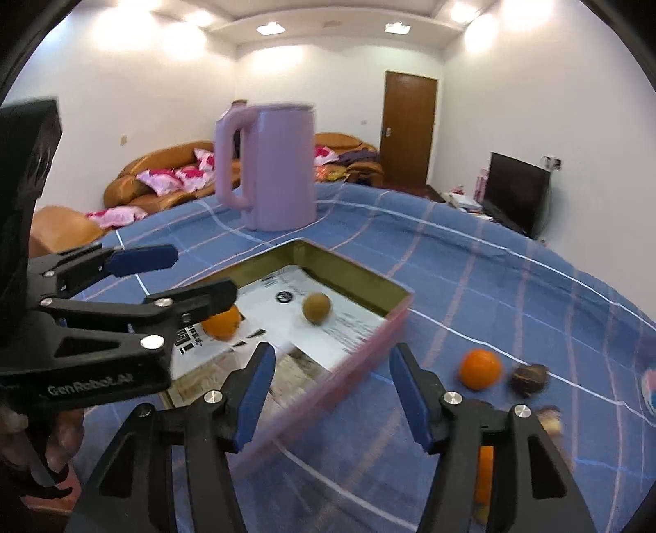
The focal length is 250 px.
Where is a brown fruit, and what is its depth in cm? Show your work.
Pixel: (317, 308)
Edges: (305, 296), (328, 319)
Span in pixels = √((328 - 305)² + (319 - 296)²) = 33 px
Real span ≈ 3.0 cm
Depth = focal length × real span / span in pixels = 250 × 3.0 / 33 = 22.7 cm
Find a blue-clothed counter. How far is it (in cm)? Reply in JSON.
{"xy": [513, 287], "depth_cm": 28.0}
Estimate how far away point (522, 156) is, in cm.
132.3
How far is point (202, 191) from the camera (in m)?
2.039
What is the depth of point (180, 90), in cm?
213.0
